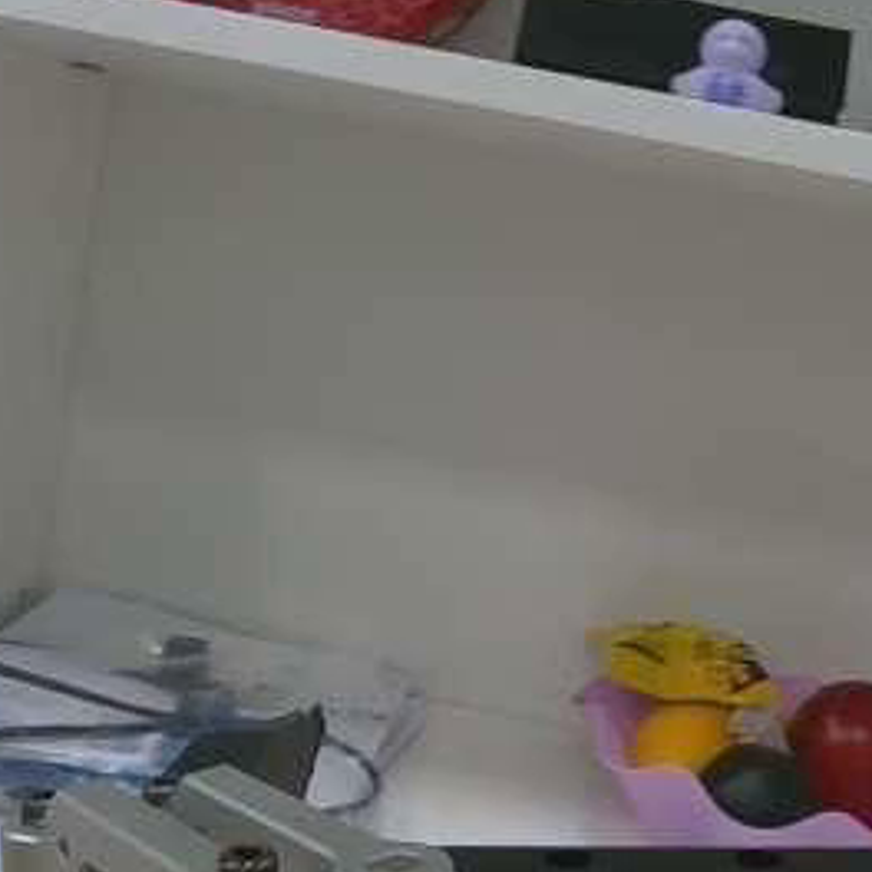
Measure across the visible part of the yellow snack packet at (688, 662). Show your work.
Physical size ≈ 8.5 cm
Edges: (604, 658), (763, 667)
Apparent size = √((763 - 604)² + (667 - 658)²) = 159 px
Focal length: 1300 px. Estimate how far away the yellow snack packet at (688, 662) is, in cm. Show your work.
Depth = focal length × physical size / apparent size = 1300 × 8.5 / 159 = 69.5 cm
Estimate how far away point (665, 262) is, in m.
0.747
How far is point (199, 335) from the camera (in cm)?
76.1
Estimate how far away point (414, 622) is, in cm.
78.2
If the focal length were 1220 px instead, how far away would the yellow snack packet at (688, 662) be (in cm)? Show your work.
Depth = focal length × physical size / apparent size = 1220 × 8.5 / 159 = 65.2 cm
